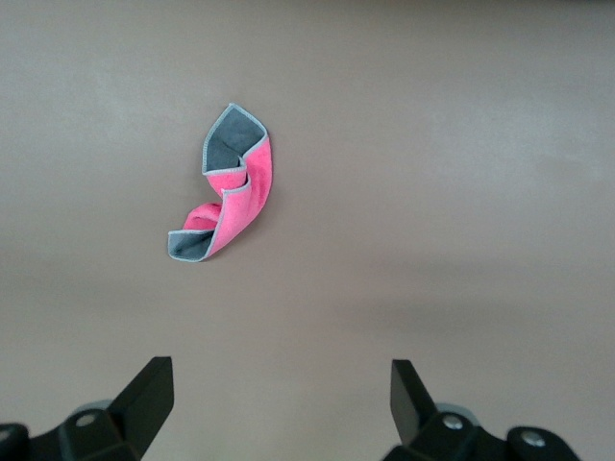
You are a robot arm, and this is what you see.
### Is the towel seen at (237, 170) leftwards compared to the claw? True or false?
true

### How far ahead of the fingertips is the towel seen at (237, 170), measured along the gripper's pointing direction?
0.334 meters

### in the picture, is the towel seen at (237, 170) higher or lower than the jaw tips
higher

